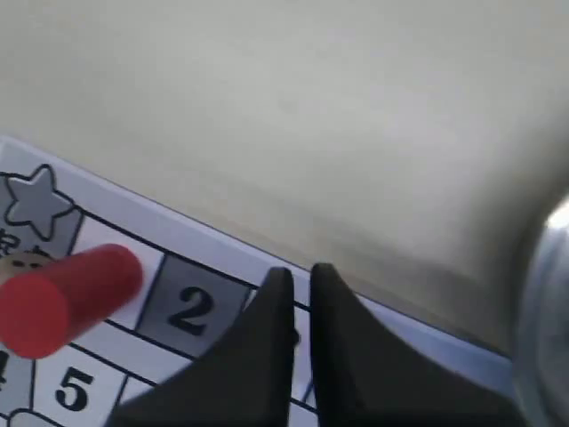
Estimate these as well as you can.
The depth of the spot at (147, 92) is 210 millimeters.
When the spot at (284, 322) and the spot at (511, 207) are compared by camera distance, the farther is the spot at (511, 207).
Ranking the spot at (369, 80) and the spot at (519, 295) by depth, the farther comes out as the spot at (369, 80).
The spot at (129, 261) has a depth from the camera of 212 millimeters.
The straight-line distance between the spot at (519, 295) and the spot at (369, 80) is 105 millimeters.
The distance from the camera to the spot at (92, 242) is 221 millimeters.
